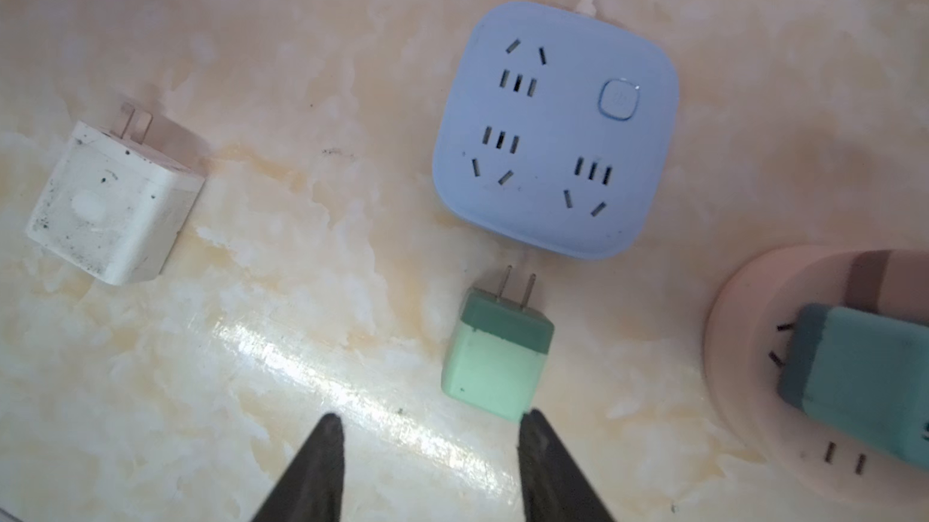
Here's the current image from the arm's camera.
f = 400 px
(1) Suppose a tracker confused the two and placed the teal plug near (895, 381) at the green plug near (500, 342)'s location. In the image, is its error toward the right or left?
Solution: left
(2) If this photo were rotated 180 degrees, would the teal plug near (895, 381) end up left of centre?
Solution: yes
